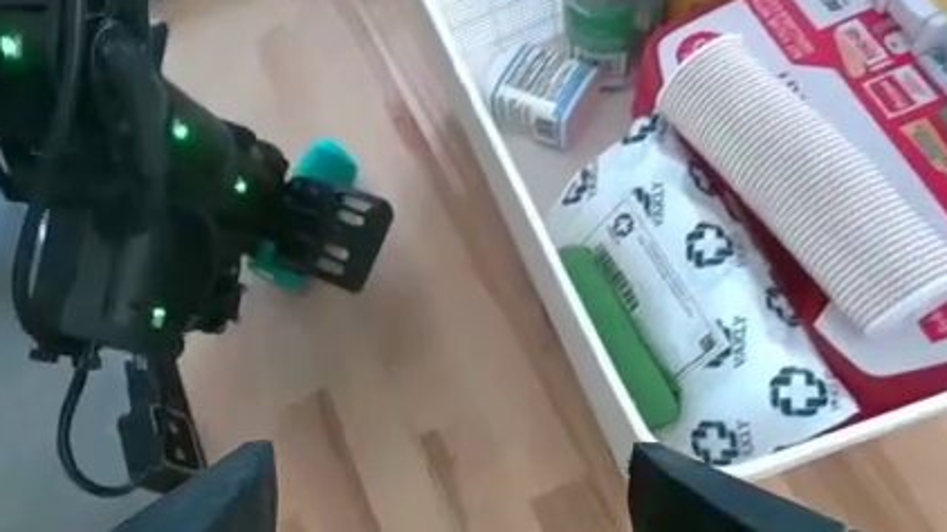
Determine the left-right offset of the green tube from the fingertips. I need it in cm.
Answer:
10.1 centimetres to the right
Please say distance from gripper finger tip until the printed packet. I need it in cm.
Answer:
28.4 centimetres
Compute the distance from the fingertips to the white ribbed roll. I need it in cm.
Answer:
30.1 centimetres
Along the direction of approach, how far does the green tube lie ahead of the tips? I need it in cm.
Answer:
25.1 centimetres
